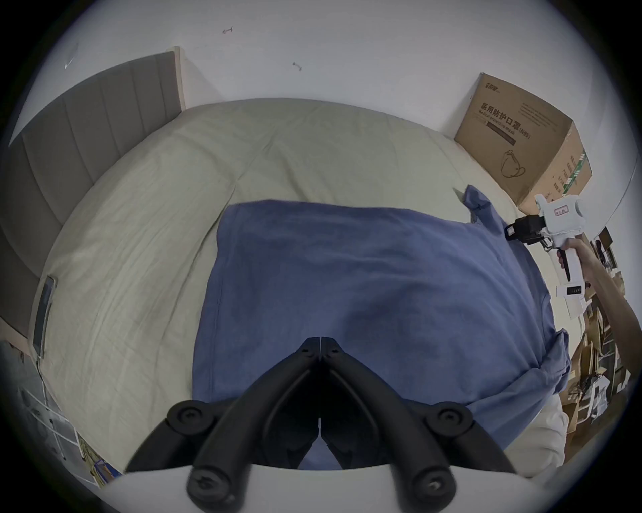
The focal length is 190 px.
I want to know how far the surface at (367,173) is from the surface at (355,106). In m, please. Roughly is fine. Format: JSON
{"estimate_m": 0.70}
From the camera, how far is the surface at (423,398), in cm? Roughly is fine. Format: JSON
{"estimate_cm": 12}
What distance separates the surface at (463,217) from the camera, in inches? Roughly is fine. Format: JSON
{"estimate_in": 12}
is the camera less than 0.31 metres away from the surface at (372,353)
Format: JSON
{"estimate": true}
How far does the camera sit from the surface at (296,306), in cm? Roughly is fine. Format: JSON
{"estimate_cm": 16}
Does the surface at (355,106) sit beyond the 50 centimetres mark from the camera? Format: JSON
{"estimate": true}
